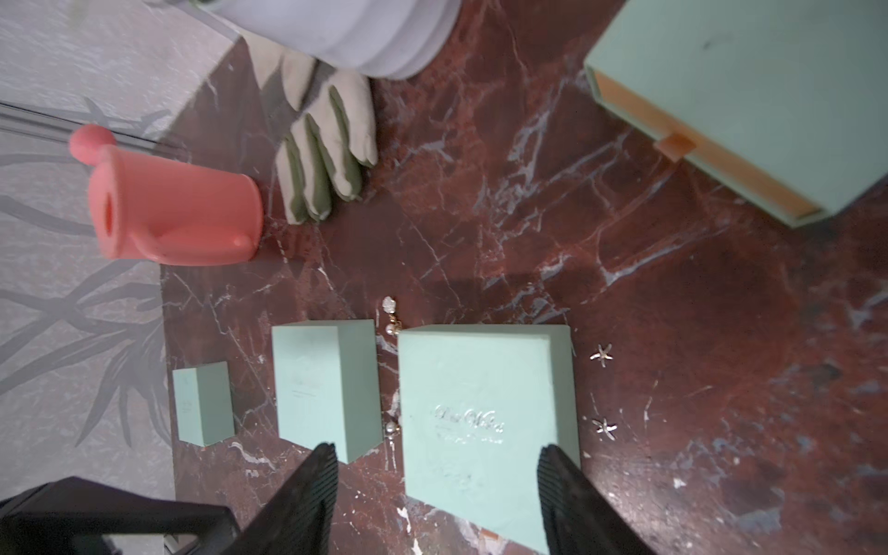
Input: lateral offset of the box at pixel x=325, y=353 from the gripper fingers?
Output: left 0.082 m
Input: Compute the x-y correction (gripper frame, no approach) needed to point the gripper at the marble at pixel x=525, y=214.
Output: right 0.050 m, up 0.039 m
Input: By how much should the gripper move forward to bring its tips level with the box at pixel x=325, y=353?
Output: 0.120 m
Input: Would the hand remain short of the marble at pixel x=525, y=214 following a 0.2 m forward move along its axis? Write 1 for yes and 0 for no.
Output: 0
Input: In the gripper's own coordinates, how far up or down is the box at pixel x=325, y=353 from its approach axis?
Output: down 0.061 m
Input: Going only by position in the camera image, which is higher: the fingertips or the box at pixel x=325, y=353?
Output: the box at pixel x=325, y=353
